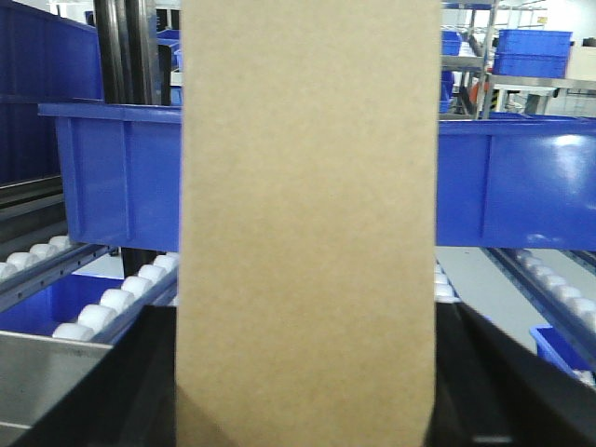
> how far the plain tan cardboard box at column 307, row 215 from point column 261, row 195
0.8 cm
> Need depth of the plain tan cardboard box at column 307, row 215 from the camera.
7.3 cm
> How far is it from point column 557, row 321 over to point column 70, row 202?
64.0 cm
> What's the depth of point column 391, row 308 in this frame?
7.8 cm
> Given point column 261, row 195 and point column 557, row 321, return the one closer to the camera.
point column 261, row 195
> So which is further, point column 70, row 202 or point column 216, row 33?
point column 70, row 202
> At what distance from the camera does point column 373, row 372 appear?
7.9 cm
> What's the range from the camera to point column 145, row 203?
55.3 cm
